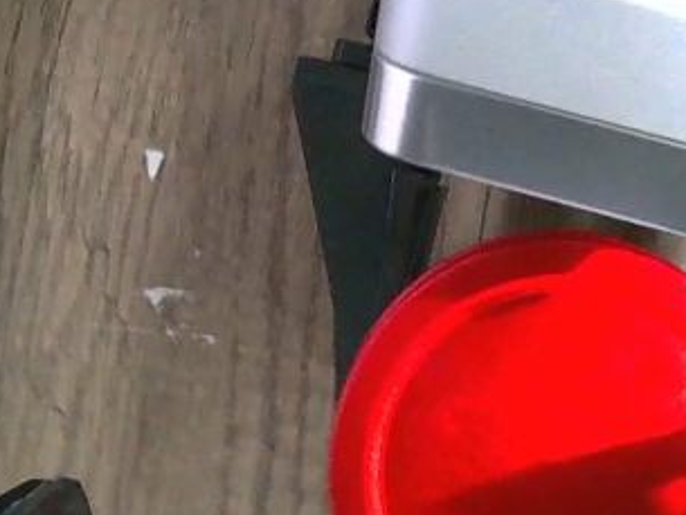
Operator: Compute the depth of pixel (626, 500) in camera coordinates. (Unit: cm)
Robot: roughly 11.5 cm
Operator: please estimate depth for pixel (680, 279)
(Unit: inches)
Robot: roughly 4.3 in
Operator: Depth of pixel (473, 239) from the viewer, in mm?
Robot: roughly 240 mm
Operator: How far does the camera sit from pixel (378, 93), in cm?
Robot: roughly 8.7 cm
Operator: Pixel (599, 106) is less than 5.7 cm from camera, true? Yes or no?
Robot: no
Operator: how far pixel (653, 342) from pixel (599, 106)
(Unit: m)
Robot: roughly 0.046 m
